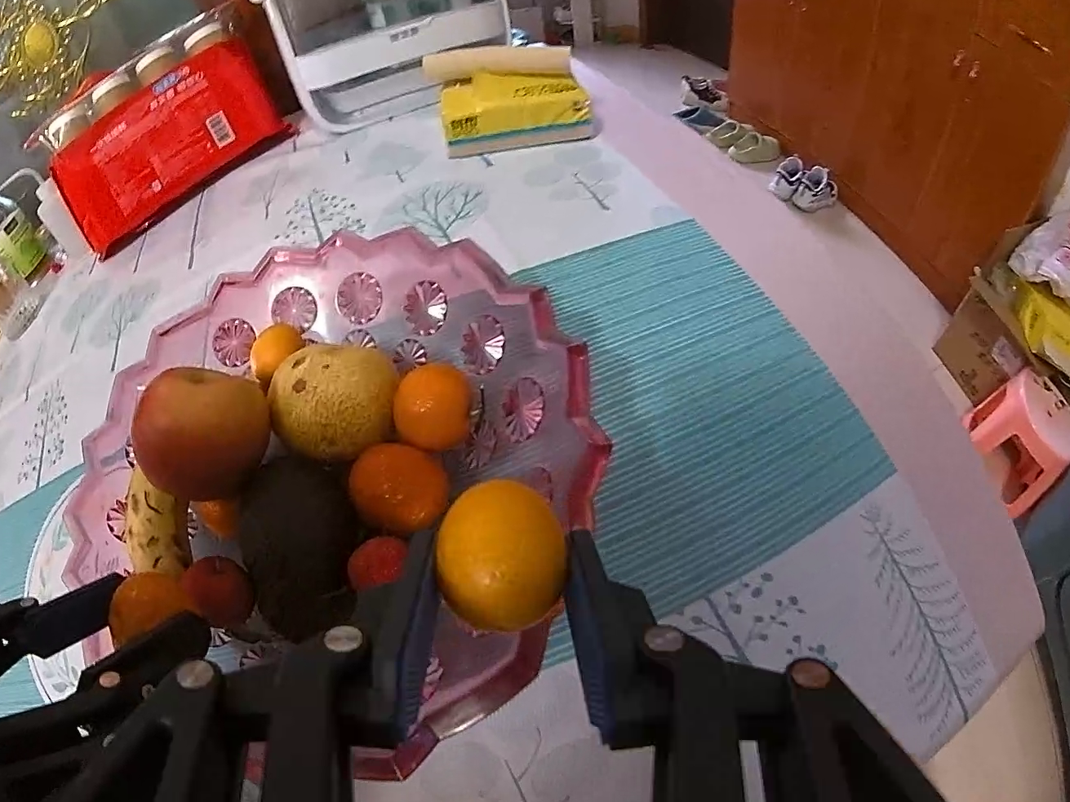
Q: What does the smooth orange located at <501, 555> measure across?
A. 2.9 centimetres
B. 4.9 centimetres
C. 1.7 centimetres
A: A.
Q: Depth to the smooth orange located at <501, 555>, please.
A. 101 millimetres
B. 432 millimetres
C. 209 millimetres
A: A.
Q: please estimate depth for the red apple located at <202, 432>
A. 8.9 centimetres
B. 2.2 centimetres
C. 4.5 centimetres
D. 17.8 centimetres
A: D.
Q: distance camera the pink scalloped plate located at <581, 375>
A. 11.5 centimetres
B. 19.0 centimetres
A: B.
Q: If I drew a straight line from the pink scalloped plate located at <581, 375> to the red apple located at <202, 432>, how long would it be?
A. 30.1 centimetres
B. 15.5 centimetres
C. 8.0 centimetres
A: B.
